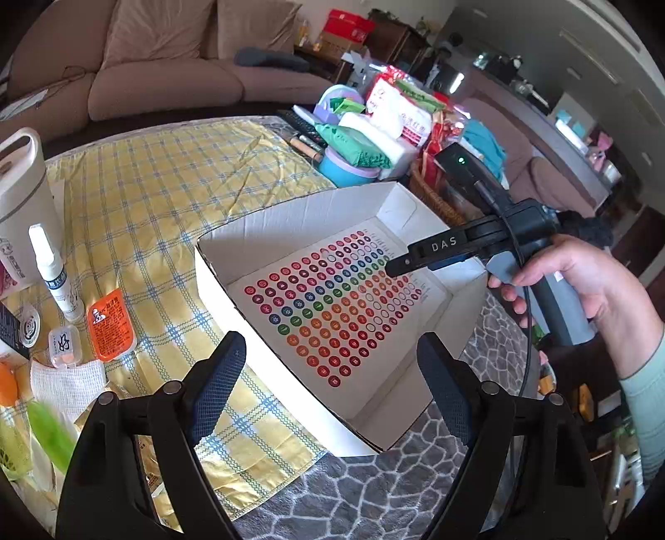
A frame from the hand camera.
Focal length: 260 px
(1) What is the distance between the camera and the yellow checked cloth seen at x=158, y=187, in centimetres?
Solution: 27.5 centimetres
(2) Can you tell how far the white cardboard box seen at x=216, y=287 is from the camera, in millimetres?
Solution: 165 millimetres
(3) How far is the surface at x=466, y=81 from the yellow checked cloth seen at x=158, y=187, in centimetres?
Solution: 215.9 centimetres
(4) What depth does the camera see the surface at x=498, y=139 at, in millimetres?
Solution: 1232 millimetres
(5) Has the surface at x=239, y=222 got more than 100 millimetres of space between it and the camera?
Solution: yep
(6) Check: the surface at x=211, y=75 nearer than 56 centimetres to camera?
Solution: nope
